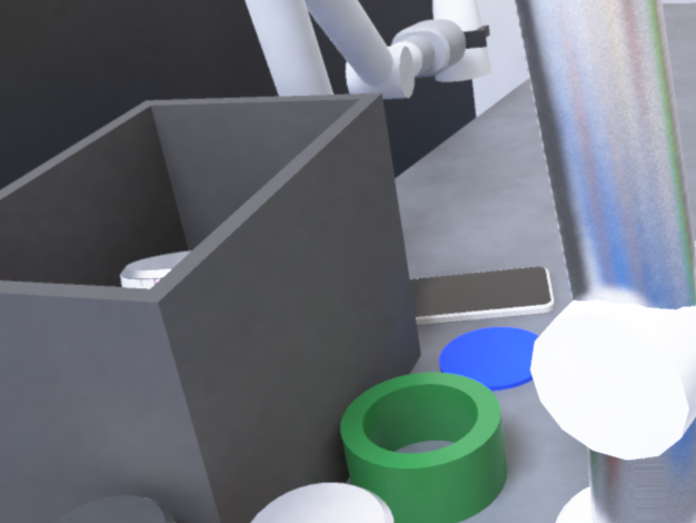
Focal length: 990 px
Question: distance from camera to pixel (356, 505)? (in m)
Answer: 0.481

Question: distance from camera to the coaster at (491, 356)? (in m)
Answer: 0.775

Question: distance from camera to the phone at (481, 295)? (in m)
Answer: 0.856

